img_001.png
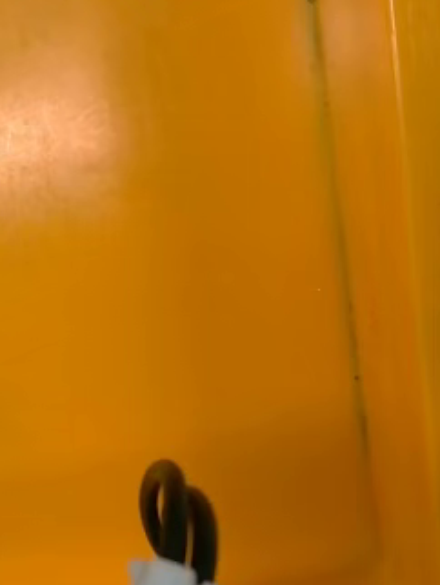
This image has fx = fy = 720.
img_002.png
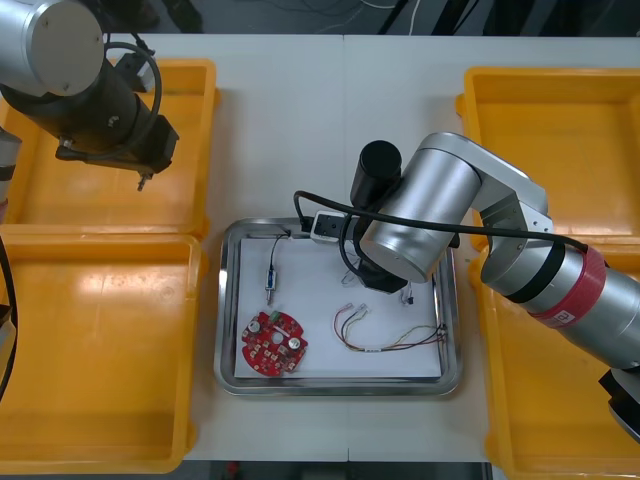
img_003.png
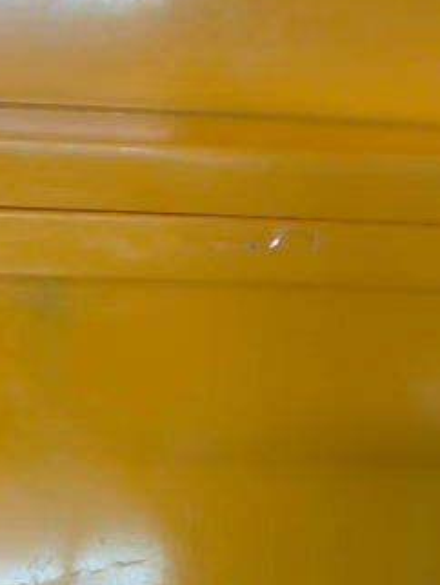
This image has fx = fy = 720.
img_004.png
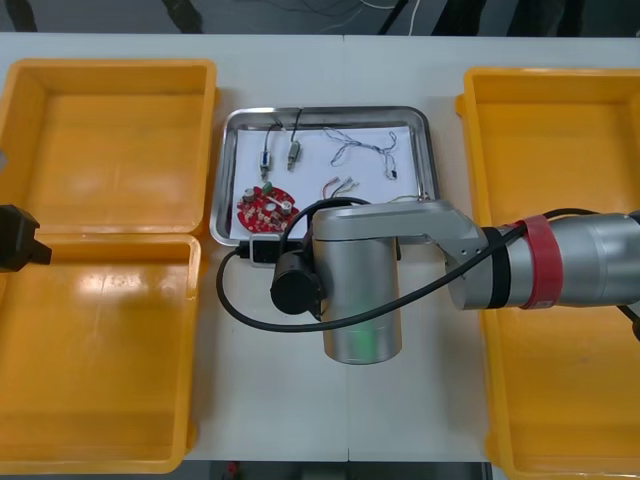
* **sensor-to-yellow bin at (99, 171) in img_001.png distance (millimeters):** 205
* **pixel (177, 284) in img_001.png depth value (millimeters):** 211
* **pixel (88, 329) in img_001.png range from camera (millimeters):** 214
